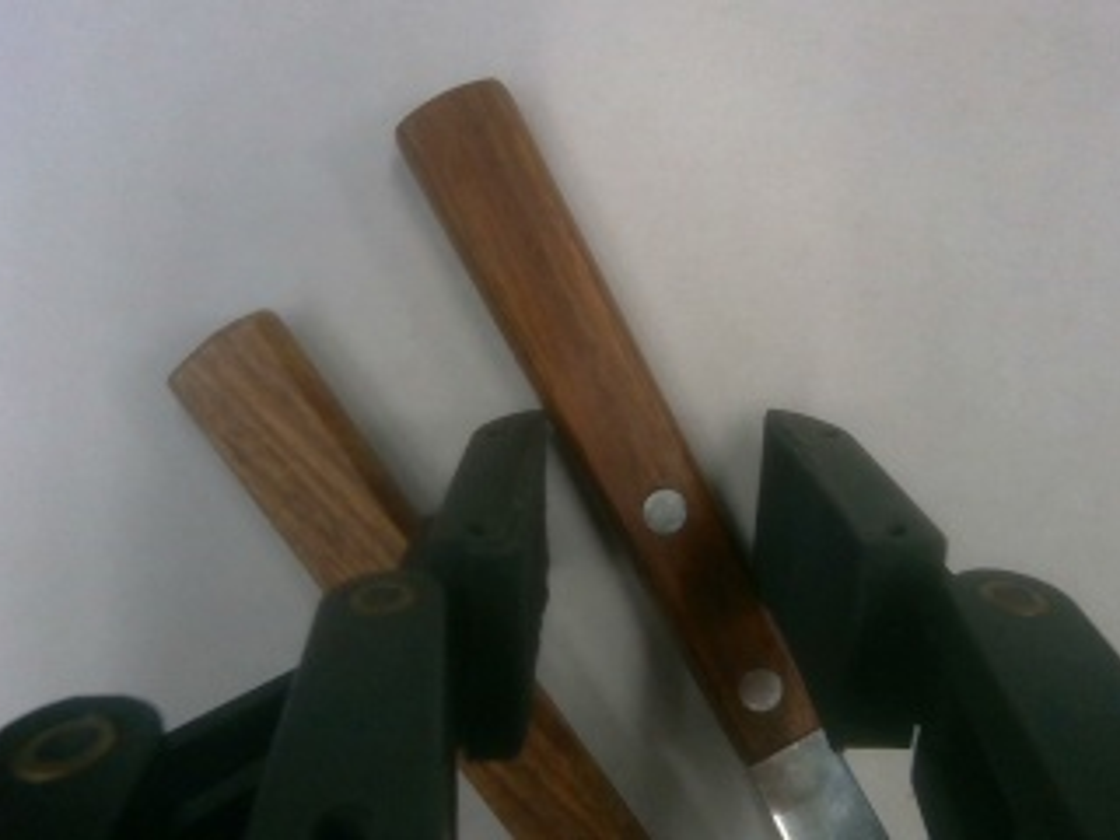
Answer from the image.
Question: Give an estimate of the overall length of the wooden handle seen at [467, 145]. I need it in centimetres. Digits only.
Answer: 9.3

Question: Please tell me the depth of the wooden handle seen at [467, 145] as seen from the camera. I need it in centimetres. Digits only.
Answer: 10.0

